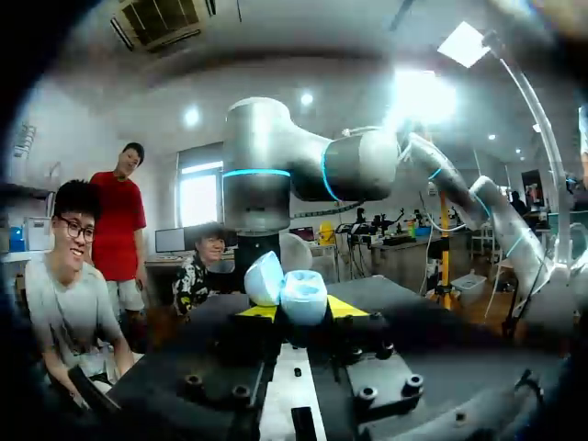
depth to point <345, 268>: 2.419 m.
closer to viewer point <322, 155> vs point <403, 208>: Point <322, 155>.
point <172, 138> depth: 2.173 m.
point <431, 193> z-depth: 0.850 m.
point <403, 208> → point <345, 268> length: 1.361 m.
